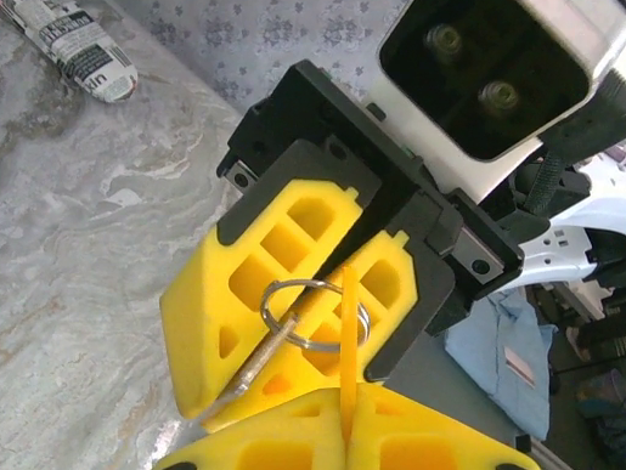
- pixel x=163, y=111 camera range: 58 centimeters
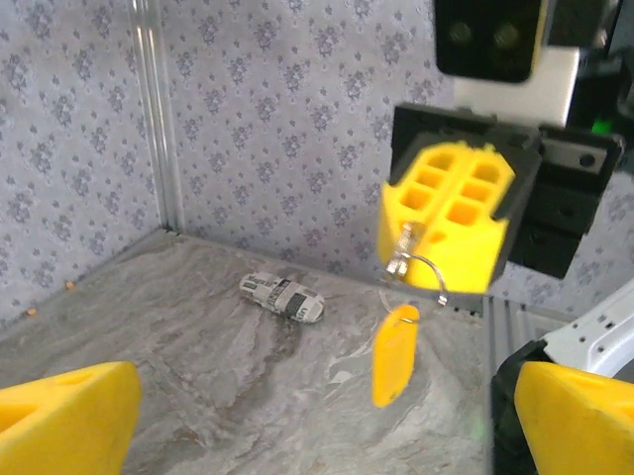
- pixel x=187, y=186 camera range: 91 centimeters
